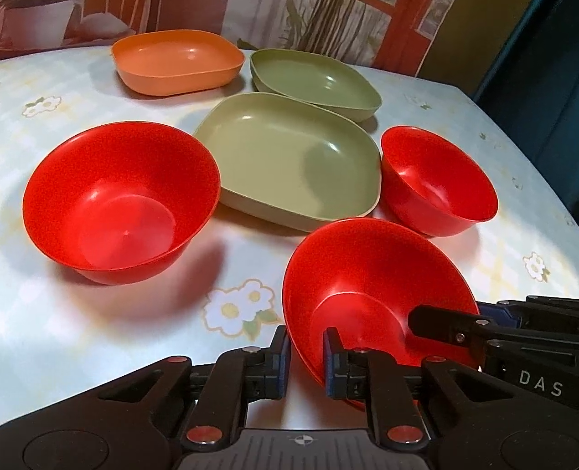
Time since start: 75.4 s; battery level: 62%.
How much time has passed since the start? 75.4 seconds have passed since the start.
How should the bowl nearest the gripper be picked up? Grip its rim gently.
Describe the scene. Several round, empty dishes in a few colours sit on a pale surface with a flower print. A black gripper reaches in from the bottom right, close to one of them. The background behind the surface is mostly brown and dark tones.
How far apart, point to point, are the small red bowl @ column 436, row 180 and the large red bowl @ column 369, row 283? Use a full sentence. The distance of the small red bowl @ column 436, row 180 from the large red bowl @ column 369, row 283 is about 6.6 inches.
